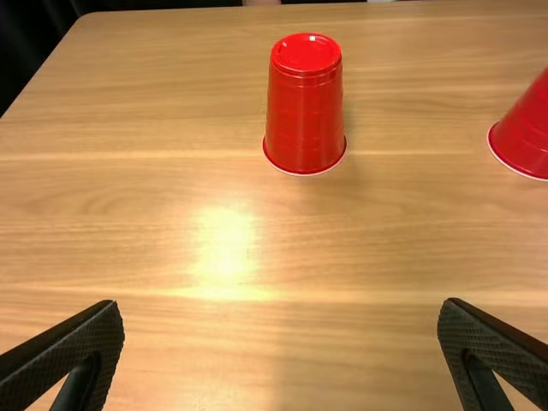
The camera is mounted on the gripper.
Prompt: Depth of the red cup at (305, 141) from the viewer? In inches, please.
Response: 13 inches

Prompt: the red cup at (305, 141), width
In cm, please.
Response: 7 centimetres

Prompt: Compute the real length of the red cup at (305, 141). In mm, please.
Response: 135 millimetres

